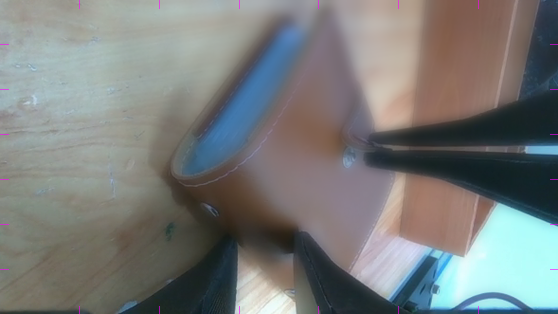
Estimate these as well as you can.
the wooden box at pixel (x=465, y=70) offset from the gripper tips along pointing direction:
14 cm.
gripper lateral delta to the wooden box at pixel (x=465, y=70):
12 cm to the right.
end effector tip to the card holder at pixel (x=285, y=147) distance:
4 cm.
